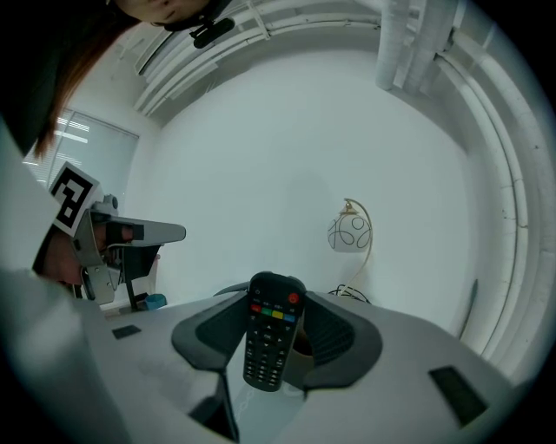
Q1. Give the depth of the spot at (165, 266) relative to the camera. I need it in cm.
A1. 101.4 centimeters

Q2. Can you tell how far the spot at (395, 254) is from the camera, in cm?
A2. 45.6 centimeters

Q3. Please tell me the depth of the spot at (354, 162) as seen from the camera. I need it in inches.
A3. 21.0 inches

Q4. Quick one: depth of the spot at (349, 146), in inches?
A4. 21.3 inches

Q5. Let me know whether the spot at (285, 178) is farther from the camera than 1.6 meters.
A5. no

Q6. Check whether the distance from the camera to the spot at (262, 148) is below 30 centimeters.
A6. no

